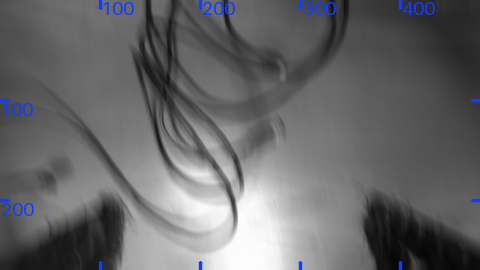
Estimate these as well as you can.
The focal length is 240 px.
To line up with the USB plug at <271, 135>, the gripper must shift right.
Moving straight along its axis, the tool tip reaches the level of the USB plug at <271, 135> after 183mm.
